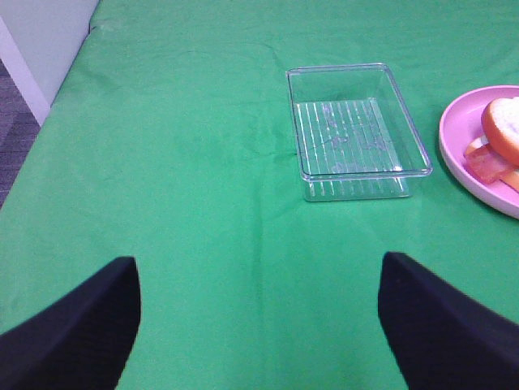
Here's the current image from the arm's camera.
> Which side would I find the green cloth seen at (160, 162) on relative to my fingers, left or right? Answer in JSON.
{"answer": "left"}
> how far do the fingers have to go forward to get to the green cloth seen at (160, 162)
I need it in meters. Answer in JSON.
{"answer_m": 0.361}
